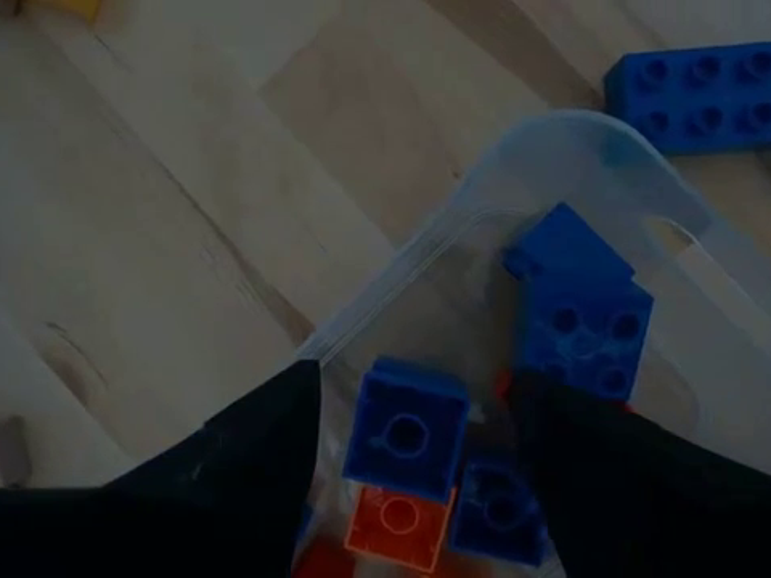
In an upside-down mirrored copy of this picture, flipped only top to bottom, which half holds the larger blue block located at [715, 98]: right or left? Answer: right
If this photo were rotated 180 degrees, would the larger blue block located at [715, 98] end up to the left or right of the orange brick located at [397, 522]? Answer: left
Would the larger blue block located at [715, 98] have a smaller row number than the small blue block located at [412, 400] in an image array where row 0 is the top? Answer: yes
